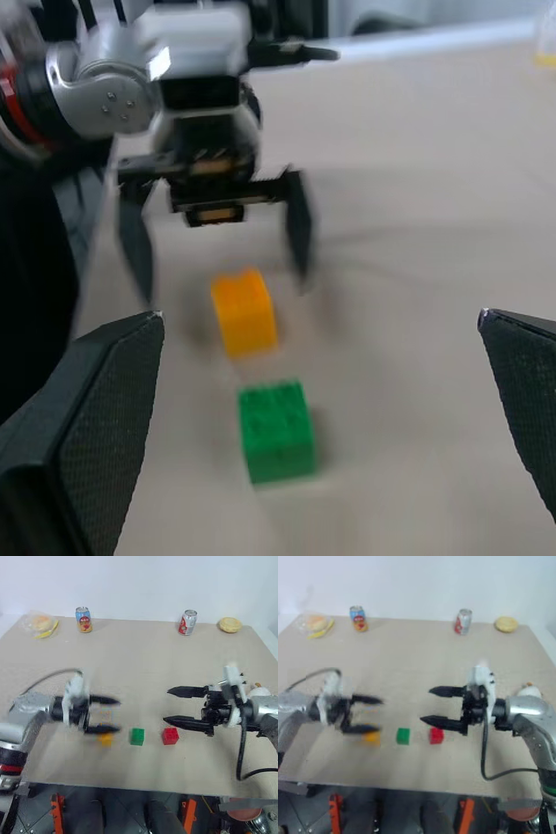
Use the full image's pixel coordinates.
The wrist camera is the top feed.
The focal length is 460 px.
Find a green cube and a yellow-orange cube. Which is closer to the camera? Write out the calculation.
Green cube: pixel (279, 431), depth: about 18.7 cm
Yellow-orange cube: pixel (243, 312), depth: about 24.8 cm
Comparison: 18.7 < 24.8
Closer: green cube
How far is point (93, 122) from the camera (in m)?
0.30
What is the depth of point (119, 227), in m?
0.26
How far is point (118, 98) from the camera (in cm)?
29.1
